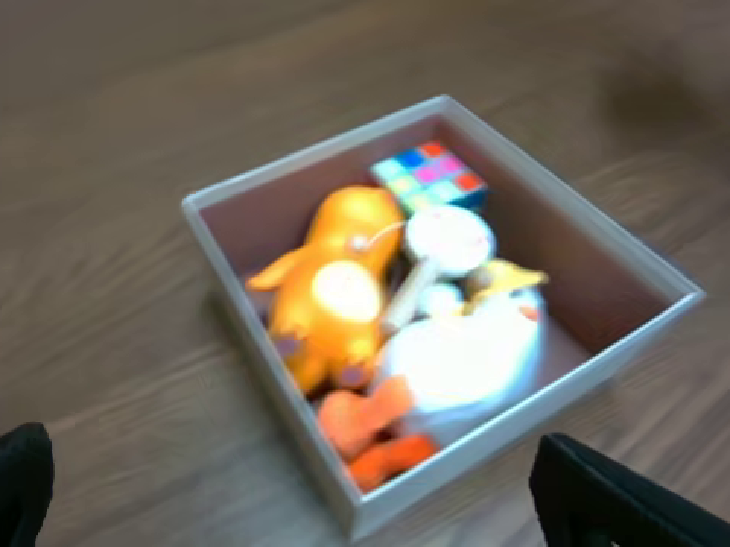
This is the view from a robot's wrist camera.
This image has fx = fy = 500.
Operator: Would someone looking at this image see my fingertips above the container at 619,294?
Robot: Nope.
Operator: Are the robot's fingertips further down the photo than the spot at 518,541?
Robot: Nope.
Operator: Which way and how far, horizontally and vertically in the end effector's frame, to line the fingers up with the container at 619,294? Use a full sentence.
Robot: It's 18.2 cm right and 5.8 cm down in the gripper's frame.
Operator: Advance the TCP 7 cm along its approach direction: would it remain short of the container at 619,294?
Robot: Yep.
